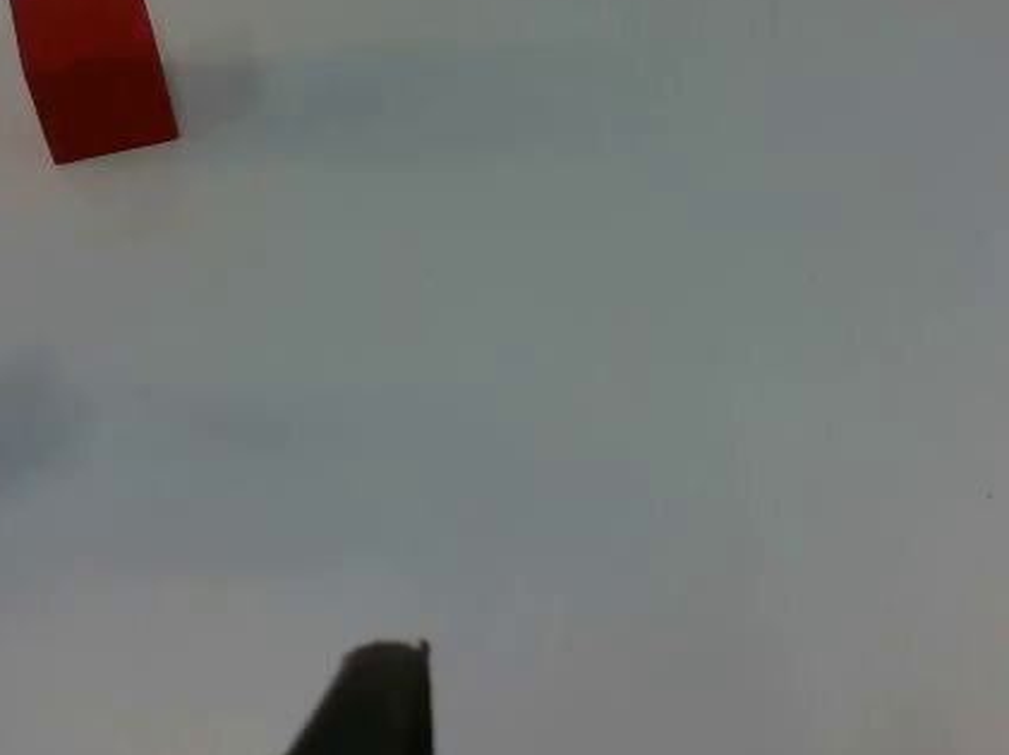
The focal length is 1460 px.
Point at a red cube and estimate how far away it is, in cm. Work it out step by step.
Position in the image: (92, 63)
Opposite edges: (26, 78), (157, 50)
Size in pixels = √((157 − 26)² + (78 − 50)²) = 134 px
Actual size ≈ 4.8 cm
Depth = focal length × actual size / size in pixels = 1460 × 4.8 / 134 = 52.3 cm
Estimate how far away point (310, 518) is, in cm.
46.1
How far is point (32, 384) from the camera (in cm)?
49.8
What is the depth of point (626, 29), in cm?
61.4
